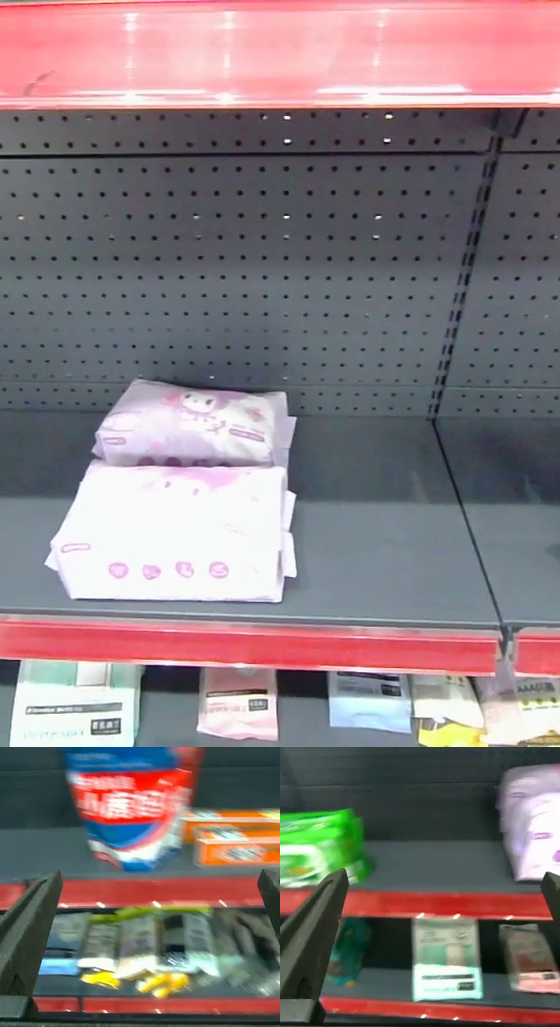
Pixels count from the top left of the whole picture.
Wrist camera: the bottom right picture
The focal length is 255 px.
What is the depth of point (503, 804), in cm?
45.1
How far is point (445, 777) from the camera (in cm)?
55.3
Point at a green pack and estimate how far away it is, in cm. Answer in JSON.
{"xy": [288, 845], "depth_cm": 33.5}
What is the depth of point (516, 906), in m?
0.377
